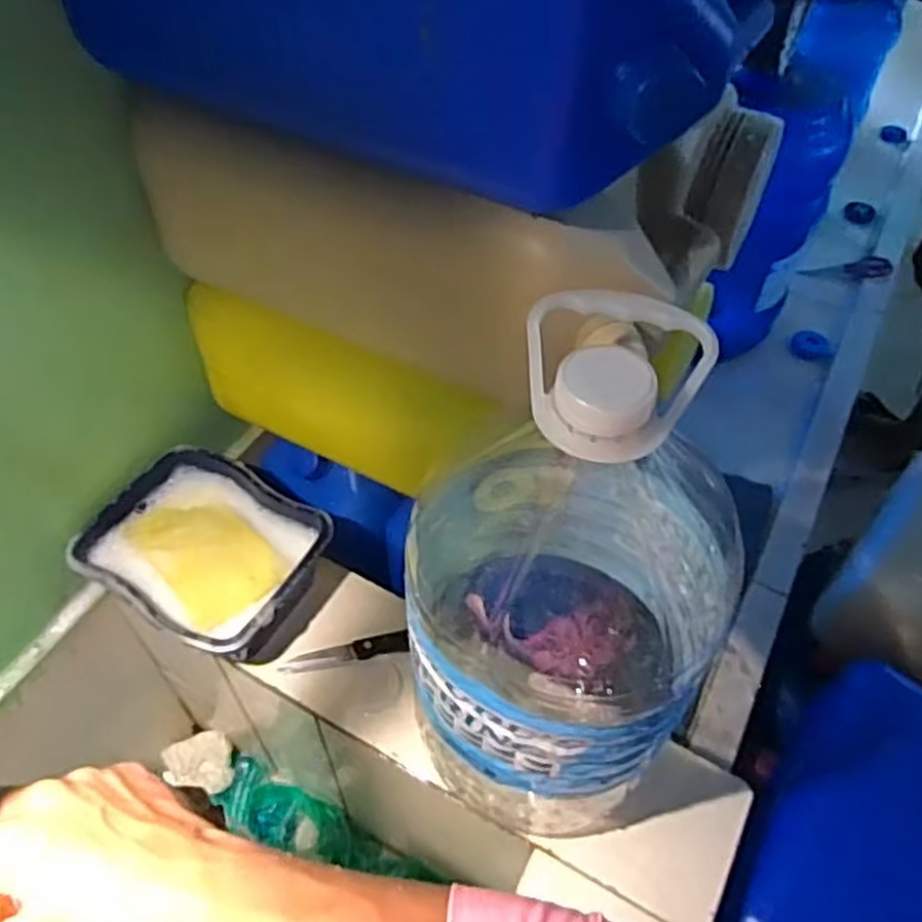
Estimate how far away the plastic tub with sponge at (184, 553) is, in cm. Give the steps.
Edges: (117, 494), (295, 608)
Physical span: about 20.0 cm
Span in pixels = sqrt((295 - 117)^2 + (608 - 494)^2) = 211 px
Focal length: about 780 px
Distance from the camera = focal length * physical span / span in pixels = 780 * 20.0 / 211 = 73.9 cm
